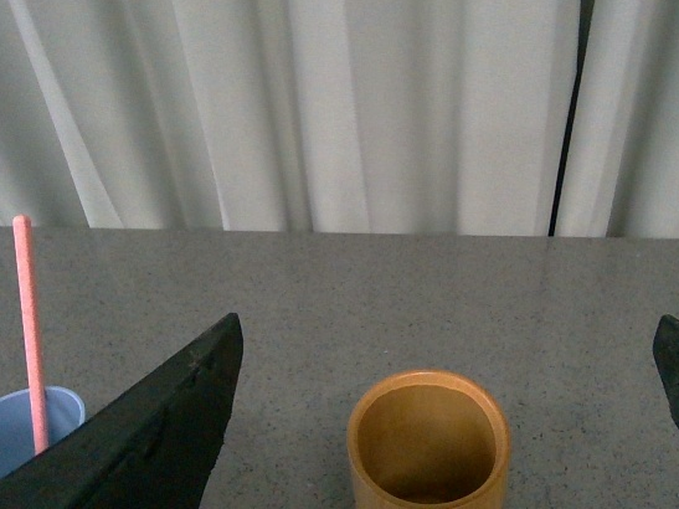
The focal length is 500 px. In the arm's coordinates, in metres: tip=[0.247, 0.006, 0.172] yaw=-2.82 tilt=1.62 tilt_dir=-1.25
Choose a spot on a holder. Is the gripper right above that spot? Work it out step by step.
Holder: pixel (427, 441)
Going straight down, the gripper lands: below the image
Offset right in the image ≈ 0.004 m
Offset up in the image ≈ 0.126 m
Image right, in the arm's axes = (cos(yaw), sin(yaw)) = (cos(-2.82), sin(-2.82)) = (-0.949, -0.316)
Image up, in the arm's axes = (-sin(yaw), cos(yaw)) = (0.316, -0.949)
Move = offset right × image right + offset up × image up = 0.004 × (-0.949, -0.316) + 0.126 × (0.316, -0.949) = (0.036, -0.121) m
New position = tip + move = (0.247, 0.006) + (0.036, -0.121) = (0.283, -0.115) m
Distance to move = √(0.036² + (-0.121)²) = 0.126 m
Lined up (within 0.02 m)? 0.126 ≥ 0.02, so no
